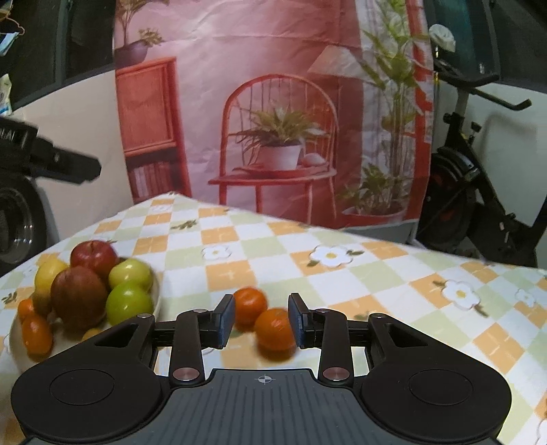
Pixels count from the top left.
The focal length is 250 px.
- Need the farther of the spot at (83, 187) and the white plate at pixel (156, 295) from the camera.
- the spot at (83, 187)
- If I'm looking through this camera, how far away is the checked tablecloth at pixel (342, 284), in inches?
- 10.8 in
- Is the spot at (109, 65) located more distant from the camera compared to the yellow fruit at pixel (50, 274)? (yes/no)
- yes
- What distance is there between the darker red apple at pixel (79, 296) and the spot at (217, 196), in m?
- 0.707 m
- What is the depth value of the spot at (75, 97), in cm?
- 79.9 cm
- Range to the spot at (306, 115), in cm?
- 78.9 cm
